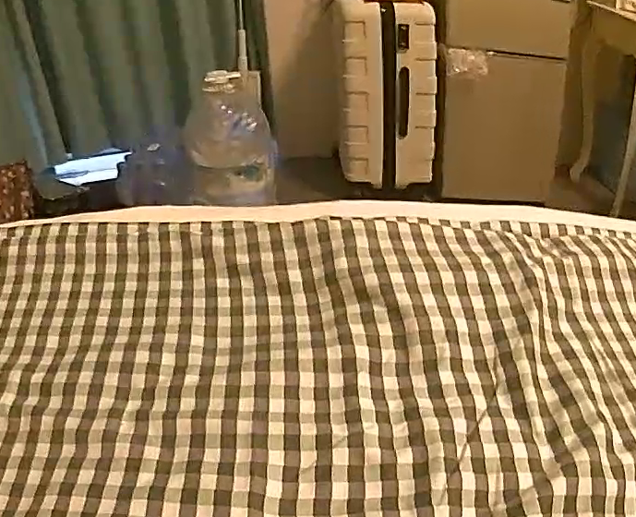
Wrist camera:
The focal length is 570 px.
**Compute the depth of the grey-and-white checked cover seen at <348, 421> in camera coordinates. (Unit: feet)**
around 1.1 ft

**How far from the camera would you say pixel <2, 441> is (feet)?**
around 1.0 ft

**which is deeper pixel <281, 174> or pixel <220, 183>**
pixel <281, 174>

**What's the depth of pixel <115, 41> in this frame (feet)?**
around 6.2 ft

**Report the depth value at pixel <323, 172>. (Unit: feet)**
around 6.5 ft

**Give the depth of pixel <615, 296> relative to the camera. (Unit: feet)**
around 1.4 ft

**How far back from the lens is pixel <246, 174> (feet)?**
around 5.3 ft

